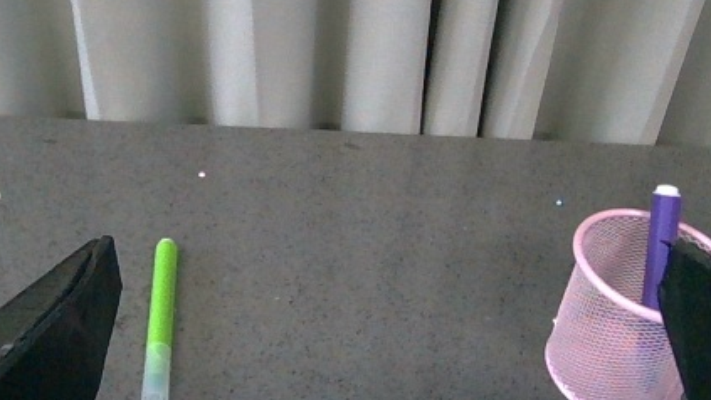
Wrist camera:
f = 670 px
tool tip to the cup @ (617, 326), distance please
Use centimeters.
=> 31.1
